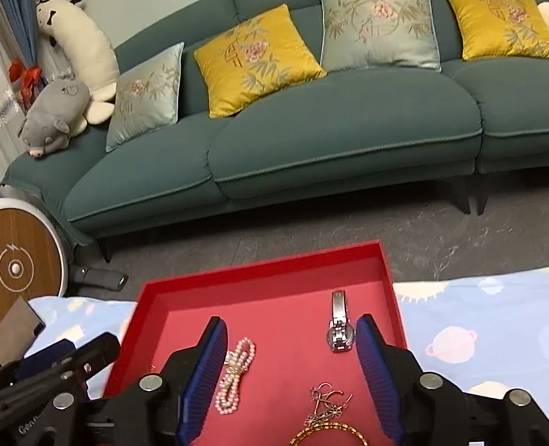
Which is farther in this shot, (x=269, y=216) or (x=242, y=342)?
(x=269, y=216)

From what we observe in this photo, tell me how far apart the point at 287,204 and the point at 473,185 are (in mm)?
660

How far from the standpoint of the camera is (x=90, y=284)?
44.68 inches

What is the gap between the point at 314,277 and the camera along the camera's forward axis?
0.281 metres

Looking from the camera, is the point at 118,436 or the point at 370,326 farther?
the point at 370,326

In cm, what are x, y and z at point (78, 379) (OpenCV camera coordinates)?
(-9.6, 7.3, 11.5)

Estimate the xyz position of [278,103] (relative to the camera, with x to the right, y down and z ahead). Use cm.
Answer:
(0.8, -34.6, 86.5)

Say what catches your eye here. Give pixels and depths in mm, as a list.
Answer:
- red tray (259, 278): 288 mm

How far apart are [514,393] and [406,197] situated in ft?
3.282

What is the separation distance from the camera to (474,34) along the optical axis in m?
0.754

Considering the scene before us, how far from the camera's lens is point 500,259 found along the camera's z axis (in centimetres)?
66.1

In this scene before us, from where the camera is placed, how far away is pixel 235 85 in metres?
1.007

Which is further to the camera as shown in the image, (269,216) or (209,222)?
(209,222)

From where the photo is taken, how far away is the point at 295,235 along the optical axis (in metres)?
1.017

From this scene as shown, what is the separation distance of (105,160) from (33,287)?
574 mm

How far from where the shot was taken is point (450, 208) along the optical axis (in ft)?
2.839

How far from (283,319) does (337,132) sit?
0.534m

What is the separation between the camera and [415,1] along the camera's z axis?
2.632ft
